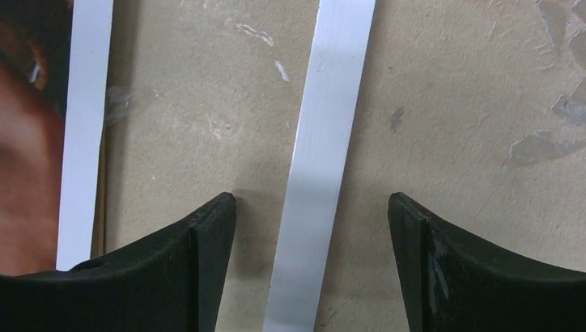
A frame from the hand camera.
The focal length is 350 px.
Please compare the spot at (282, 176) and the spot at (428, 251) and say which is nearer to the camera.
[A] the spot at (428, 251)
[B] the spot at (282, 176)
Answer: A
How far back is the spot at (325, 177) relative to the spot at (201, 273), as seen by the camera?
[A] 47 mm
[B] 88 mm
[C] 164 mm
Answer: A
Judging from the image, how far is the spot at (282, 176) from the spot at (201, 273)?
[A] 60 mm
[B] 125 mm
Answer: A
